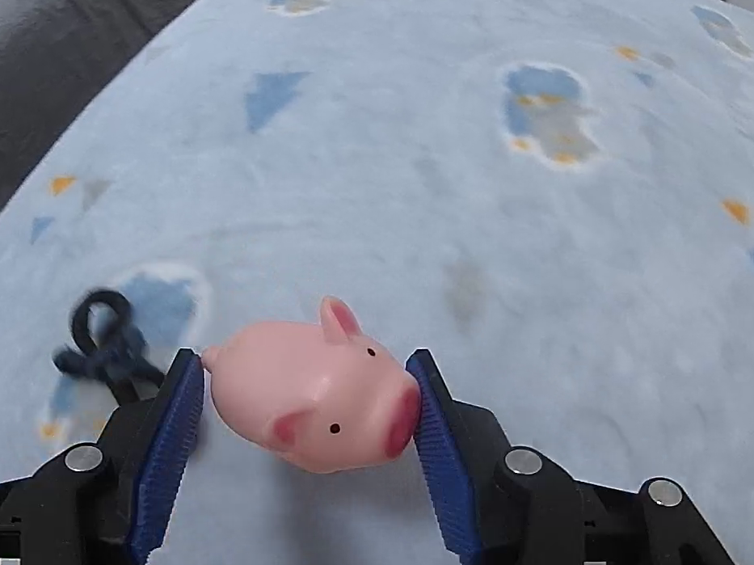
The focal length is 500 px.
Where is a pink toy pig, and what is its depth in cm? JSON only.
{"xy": [317, 398], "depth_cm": 9.4}
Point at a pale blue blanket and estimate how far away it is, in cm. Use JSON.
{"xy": [461, 151], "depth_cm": 21.1}
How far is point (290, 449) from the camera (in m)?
0.10
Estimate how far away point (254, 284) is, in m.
0.18
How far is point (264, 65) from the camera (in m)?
0.28
